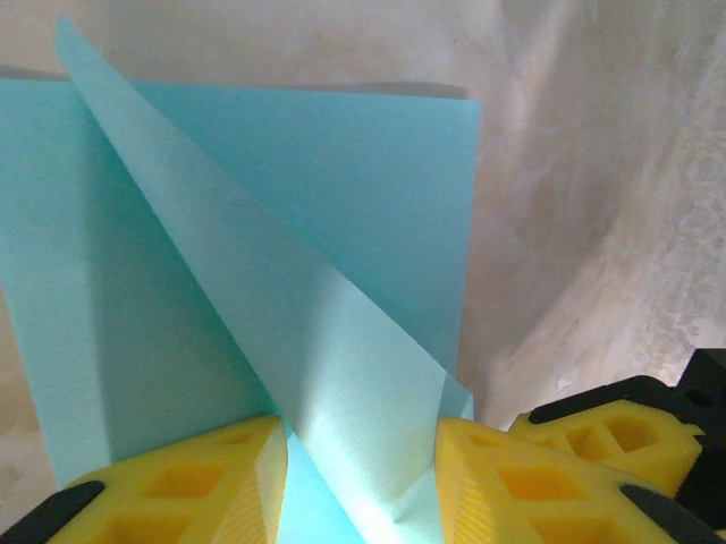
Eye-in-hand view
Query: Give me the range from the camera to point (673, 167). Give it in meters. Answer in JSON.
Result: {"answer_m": 0.231}
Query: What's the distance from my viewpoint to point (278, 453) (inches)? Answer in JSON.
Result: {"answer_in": 3.5}
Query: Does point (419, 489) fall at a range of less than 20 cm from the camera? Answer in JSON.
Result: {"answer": true}
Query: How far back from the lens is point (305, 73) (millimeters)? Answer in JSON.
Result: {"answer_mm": 79}
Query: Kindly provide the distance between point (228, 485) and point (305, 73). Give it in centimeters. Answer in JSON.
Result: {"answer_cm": 6.9}
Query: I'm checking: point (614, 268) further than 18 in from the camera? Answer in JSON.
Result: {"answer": false}
